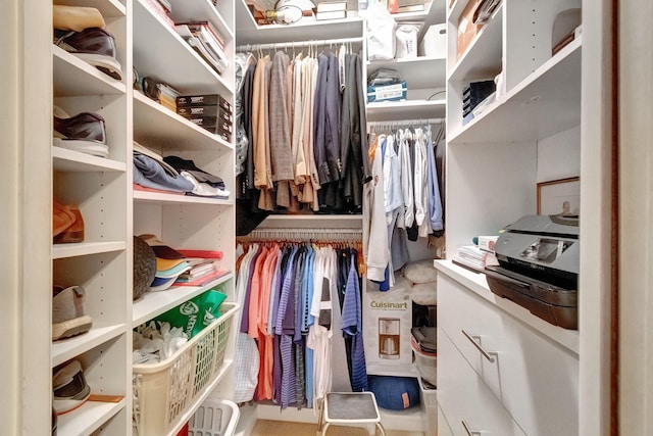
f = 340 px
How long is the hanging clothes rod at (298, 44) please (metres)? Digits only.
0.7
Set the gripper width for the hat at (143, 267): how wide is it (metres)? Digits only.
0.2
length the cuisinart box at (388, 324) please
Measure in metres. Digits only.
0.5
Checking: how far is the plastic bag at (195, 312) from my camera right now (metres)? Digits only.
1.3
